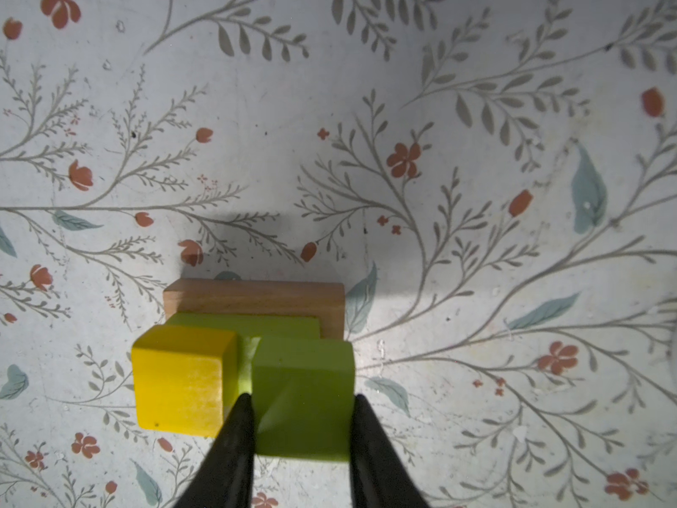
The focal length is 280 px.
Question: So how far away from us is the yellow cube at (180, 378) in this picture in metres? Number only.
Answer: 0.085

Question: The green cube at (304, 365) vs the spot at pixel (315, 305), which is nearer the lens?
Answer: green cube at (304, 365)

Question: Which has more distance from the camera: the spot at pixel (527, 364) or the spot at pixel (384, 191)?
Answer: spot at pixel (527, 364)

